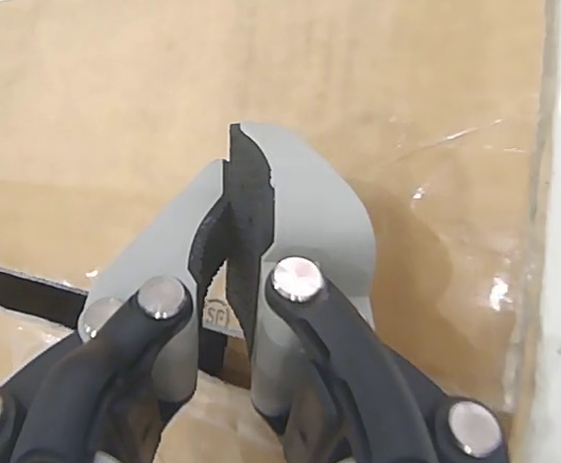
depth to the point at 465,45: 4.6 inches
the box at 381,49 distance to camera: 4.9 inches
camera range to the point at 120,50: 6.2 inches
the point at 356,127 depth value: 5.1 inches
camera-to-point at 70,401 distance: 2.7 inches
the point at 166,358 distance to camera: 3.2 inches
